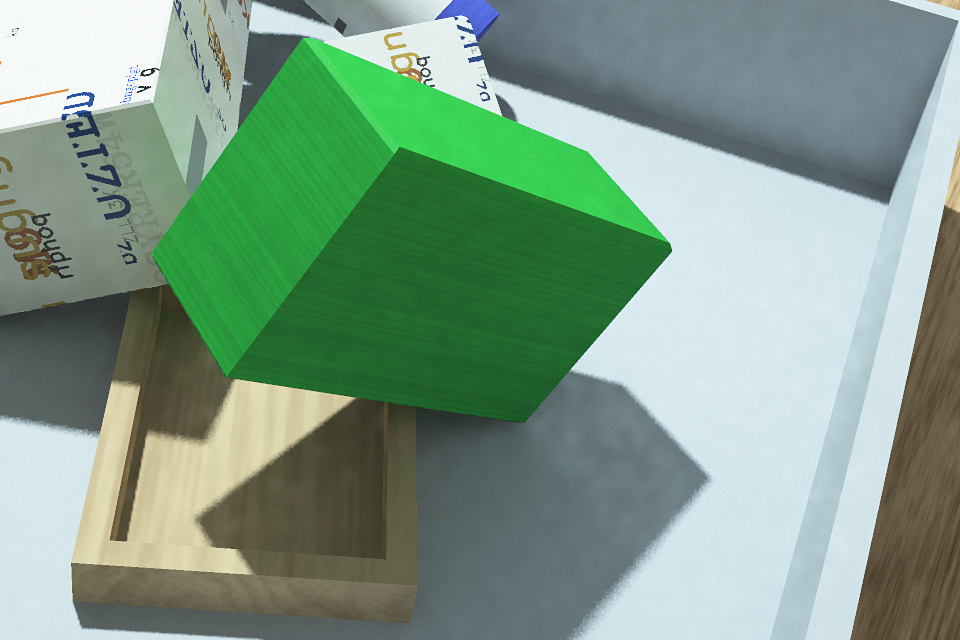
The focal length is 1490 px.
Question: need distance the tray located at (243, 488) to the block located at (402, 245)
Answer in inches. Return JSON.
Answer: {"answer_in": 3.6}

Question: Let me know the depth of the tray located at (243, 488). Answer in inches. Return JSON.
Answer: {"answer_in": 15.7}

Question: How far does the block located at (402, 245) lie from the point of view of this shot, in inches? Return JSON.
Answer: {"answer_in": 13.7}

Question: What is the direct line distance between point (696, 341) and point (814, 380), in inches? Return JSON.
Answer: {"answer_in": 1.5}

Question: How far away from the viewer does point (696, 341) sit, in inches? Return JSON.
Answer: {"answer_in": 18.9}

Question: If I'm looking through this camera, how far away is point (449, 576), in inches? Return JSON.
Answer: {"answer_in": 15.3}

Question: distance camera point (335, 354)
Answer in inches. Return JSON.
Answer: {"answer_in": 14.3}

